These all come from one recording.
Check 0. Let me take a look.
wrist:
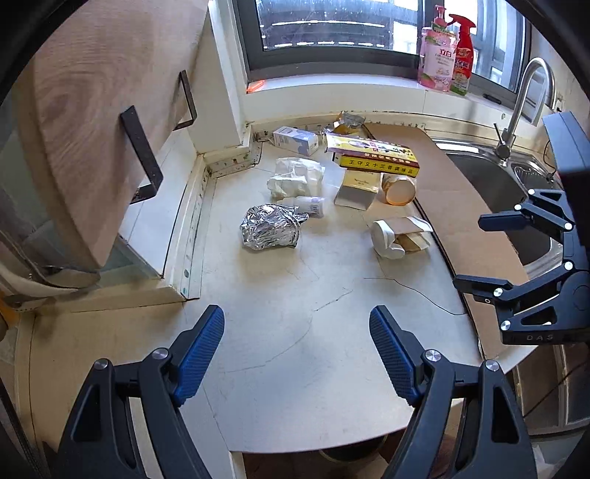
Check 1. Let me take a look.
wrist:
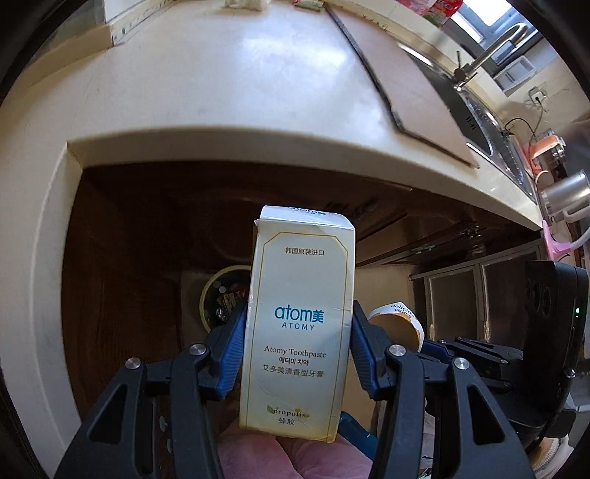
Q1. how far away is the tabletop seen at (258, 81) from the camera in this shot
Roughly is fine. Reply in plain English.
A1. It's roughly 15 cm from the lens.

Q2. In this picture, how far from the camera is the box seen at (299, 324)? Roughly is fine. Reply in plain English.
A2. Close to 10 cm.

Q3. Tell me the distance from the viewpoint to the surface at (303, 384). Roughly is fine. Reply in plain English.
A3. Roughly 9 cm from the viewpoint.

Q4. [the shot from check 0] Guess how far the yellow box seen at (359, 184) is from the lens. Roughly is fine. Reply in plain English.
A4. The yellow box seen at (359, 184) sits about 30 cm away.

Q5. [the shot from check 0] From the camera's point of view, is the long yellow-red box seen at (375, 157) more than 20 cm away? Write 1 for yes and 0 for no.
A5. 1

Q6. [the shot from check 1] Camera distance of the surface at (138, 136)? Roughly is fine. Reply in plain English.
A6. Close to 12 cm.

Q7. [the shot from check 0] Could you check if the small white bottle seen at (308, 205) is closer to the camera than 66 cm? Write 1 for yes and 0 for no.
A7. 1

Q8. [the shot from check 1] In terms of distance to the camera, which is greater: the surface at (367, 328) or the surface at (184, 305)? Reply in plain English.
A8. The surface at (184, 305) is farther.

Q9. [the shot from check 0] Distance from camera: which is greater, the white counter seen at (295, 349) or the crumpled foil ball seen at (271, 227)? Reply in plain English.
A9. The farther one is the crumpled foil ball.

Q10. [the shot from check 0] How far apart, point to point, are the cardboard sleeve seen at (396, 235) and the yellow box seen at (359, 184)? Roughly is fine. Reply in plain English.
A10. It comes to 9 cm.

